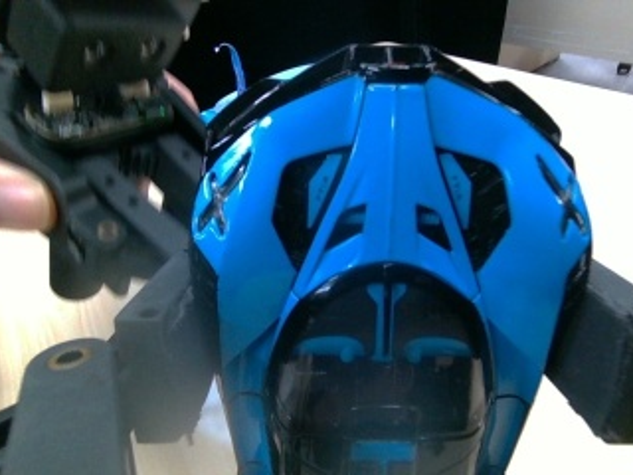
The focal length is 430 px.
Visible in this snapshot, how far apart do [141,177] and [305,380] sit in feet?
0.389

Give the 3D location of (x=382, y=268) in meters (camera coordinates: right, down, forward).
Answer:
(0.010, 0.005, 0.063)

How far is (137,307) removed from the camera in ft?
0.225

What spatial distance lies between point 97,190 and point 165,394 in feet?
0.276

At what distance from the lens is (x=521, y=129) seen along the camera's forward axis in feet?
0.201

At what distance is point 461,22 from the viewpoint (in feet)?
4.136

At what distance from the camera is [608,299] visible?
68 mm

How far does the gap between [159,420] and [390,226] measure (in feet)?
0.160

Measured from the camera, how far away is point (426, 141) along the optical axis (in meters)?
0.060

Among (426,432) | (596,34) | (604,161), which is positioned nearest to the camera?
(426,432)

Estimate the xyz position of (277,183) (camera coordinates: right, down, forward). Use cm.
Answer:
(-0.6, -0.8, 6.3)

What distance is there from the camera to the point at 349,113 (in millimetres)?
60

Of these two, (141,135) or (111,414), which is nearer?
(111,414)

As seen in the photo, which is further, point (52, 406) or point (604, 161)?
point (604, 161)

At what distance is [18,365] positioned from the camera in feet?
0.981

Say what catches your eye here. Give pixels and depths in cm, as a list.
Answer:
- glossy blue toy car (390, 246): 6.3 cm

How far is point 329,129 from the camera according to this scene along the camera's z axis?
61mm

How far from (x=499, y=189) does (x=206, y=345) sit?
57mm
